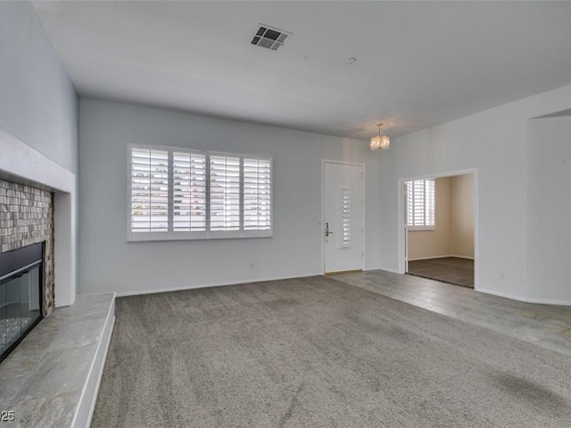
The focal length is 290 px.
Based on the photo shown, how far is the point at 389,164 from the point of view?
671cm

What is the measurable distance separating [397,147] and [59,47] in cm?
605

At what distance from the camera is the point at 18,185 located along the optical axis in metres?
2.15

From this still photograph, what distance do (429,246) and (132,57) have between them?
839 cm

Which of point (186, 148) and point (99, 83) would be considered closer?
point (99, 83)

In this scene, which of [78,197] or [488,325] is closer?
[488,325]

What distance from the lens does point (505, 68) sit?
11.3ft

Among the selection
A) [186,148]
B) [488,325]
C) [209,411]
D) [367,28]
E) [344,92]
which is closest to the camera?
[209,411]

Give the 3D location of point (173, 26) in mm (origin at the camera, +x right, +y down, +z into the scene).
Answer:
(-1039, -1733, 2632)

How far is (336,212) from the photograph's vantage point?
249 inches

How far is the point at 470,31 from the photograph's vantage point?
8.97 ft

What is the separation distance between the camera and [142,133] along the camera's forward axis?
4.58m

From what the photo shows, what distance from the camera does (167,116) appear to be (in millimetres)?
4755

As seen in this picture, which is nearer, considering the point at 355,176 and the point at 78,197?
the point at 78,197

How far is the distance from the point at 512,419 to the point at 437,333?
135 centimetres

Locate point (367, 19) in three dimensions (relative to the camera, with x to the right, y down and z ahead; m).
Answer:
(0.72, -1.71, 2.55)

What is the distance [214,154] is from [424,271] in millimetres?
5254

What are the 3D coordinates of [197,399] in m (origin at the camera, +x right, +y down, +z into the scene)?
(-0.62, 1.31, 2.01)

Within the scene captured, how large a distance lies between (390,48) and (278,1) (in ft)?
4.38

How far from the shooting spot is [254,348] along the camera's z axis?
2.79m

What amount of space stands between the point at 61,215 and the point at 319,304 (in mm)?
3369

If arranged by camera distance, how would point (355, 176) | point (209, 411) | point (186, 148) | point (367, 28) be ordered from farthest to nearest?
point (355, 176) > point (186, 148) > point (367, 28) > point (209, 411)

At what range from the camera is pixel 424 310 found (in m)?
3.91
